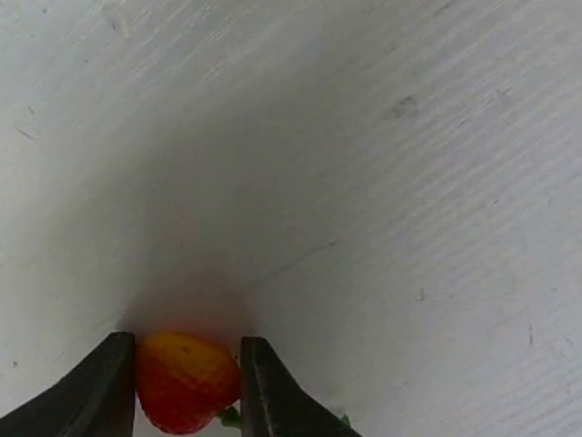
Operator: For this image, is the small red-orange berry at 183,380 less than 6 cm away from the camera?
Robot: Nope.
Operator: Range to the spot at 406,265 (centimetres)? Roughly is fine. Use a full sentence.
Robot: The camera is separated from the spot at 406,265 by 14 cm.
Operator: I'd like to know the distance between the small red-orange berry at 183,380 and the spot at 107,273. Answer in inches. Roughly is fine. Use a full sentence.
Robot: Taking depth into account, the small red-orange berry at 183,380 and the spot at 107,273 are 1 in apart.
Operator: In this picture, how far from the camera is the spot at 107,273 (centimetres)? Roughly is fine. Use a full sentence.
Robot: The z-distance from the camera to the spot at 107,273 is 13 cm.
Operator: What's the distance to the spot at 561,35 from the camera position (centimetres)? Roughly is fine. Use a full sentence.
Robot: Looking through the camera, the spot at 561,35 is about 12 cm away.
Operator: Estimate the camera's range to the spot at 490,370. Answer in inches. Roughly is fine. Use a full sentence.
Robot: Looking through the camera, the spot at 490,370 is about 6 in away.
